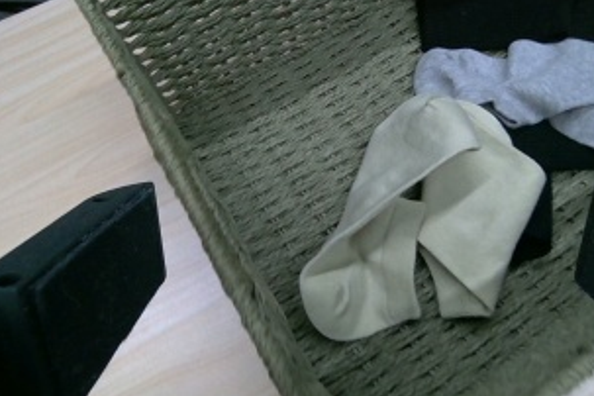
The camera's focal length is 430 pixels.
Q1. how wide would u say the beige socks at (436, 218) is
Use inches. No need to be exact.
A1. 4 in.

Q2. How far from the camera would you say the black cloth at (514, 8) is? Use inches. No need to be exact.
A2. 13 in.

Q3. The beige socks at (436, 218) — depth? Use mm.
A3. 245 mm.

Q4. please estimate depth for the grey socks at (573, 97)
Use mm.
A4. 265 mm.

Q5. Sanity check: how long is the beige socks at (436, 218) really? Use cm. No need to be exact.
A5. 15 cm.

